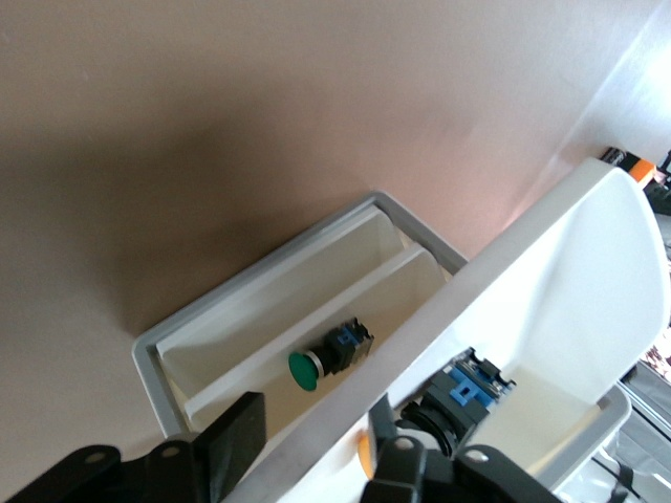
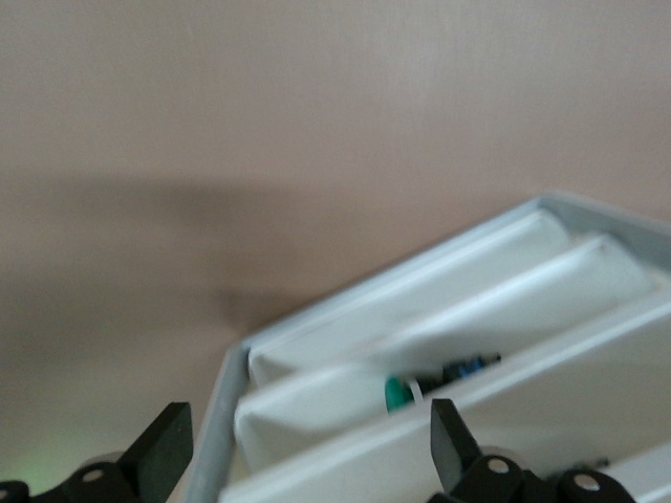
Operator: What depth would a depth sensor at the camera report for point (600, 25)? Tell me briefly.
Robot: Point (600, 25) has a depth from the camera of 277 mm.
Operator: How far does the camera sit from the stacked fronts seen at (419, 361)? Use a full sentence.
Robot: The stacked fronts seen at (419, 361) lie at roughly 256 mm from the camera.
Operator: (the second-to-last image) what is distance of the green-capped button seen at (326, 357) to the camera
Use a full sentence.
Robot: Measured from the camera, the green-capped button seen at (326, 357) is 374 mm away.
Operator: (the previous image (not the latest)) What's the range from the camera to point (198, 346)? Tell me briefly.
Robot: Point (198, 346) sits 383 mm from the camera.
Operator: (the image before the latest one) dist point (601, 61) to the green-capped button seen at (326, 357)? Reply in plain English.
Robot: Straight-line distance, point (601, 61) to the green-capped button seen at (326, 357): 547 mm.
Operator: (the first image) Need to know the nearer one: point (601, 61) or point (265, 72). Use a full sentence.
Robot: Of the two, point (601, 61) and point (265, 72), the one nearest the camera is point (265, 72).
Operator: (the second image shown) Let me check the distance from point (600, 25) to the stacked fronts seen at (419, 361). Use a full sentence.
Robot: The distance of point (600, 25) from the stacked fronts seen at (419, 361) is about 260 mm.
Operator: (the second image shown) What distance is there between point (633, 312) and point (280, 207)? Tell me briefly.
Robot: Going straight from point (633, 312) to point (280, 207) covers 225 mm.
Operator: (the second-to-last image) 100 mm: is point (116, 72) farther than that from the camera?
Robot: yes
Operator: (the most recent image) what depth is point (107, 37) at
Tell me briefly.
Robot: Judging by eye, point (107, 37) is 259 mm from the camera.
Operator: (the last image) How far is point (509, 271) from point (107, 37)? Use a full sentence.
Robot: A string stretched from point (509, 271) to point (107, 37) would measure 316 mm.
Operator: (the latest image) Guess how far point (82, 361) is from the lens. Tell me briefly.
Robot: Point (82, 361) appears at a camera distance of 341 mm.
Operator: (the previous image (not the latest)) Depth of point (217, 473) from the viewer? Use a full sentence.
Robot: The distance between the camera and point (217, 473) comes out to 95 mm.
